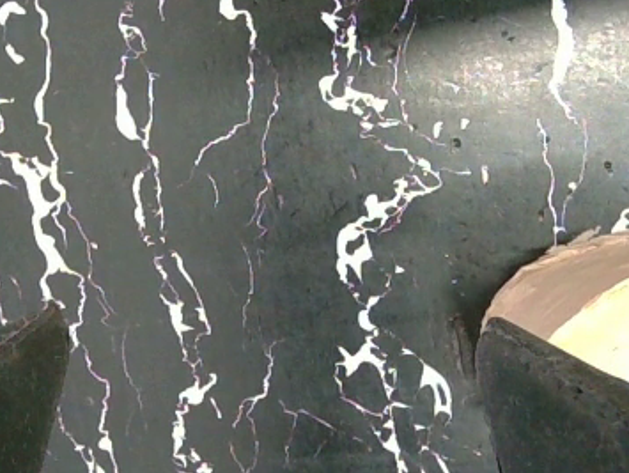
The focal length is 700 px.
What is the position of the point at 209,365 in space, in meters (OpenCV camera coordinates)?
(-0.051, 0.063, 0.336)

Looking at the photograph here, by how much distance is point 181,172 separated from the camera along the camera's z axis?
1.071 feet

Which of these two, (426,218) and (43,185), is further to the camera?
(43,185)

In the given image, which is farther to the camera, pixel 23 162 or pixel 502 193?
pixel 23 162

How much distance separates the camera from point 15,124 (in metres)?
0.335

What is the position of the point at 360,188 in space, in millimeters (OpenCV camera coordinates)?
(20, -22, 316)

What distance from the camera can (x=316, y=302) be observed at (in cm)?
32.5

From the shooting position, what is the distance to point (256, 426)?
337mm

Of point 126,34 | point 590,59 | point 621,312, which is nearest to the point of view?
point 621,312

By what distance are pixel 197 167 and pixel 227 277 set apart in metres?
0.054

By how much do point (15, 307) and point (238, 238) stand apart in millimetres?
124

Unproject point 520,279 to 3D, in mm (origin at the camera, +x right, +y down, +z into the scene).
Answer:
(85, 18, 291)

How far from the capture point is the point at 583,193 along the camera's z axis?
0.304 meters

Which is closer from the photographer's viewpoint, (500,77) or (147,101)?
(500,77)

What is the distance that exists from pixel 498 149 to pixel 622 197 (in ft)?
0.183

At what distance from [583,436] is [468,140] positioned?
22.3 cm

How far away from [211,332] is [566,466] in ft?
0.808

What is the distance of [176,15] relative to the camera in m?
0.318

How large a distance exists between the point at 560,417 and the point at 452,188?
0.212 meters

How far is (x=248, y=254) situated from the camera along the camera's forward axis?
0.327 meters

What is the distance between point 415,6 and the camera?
304 millimetres

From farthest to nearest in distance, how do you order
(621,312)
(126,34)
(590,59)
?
1. (126,34)
2. (590,59)
3. (621,312)

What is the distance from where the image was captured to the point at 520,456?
4.86 inches
